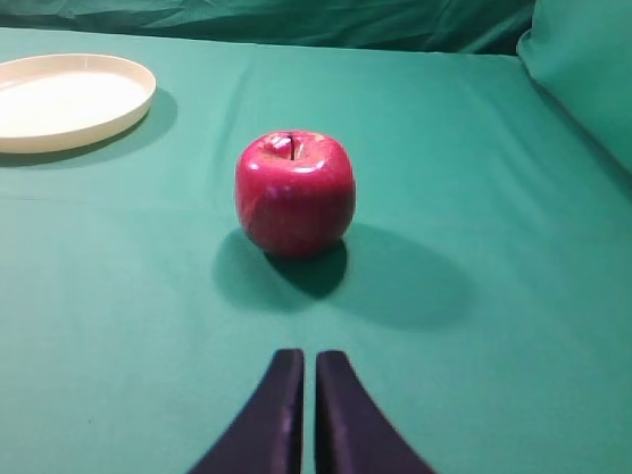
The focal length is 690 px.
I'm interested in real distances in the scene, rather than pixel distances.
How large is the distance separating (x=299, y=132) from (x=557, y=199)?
178 mm

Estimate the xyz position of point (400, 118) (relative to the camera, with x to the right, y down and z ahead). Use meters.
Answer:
(0.065, -0.091, 0.538)

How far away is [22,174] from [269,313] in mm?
206

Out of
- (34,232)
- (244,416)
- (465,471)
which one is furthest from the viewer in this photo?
(34,232)

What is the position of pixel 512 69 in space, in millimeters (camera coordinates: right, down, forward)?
(177, -151, 642)

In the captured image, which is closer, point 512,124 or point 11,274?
point 11,274

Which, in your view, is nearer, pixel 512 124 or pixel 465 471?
pixel 465 471

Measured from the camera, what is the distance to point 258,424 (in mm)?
83

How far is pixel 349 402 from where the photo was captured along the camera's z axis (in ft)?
0.295

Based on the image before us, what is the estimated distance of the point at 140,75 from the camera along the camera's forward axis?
22.12 inches

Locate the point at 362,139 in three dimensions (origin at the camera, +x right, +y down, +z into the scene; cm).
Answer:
(3.3, -7.1, 50.4)

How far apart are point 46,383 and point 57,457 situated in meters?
0.041

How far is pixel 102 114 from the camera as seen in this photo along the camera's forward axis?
0.522 metres

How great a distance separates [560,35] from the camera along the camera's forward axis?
0.567 m

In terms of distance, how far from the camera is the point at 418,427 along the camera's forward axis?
0.905ft

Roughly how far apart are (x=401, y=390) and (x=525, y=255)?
0.438 feet

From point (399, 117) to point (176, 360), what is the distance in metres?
0.306

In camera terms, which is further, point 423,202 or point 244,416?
point 423,202

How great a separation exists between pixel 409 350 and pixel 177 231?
0.153m

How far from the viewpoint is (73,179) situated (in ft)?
1.425

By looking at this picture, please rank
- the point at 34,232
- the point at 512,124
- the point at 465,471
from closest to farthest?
the point at 465,471 → the point at 34,232 → the point at 512,124

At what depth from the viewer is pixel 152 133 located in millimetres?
497

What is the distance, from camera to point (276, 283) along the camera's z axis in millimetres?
352
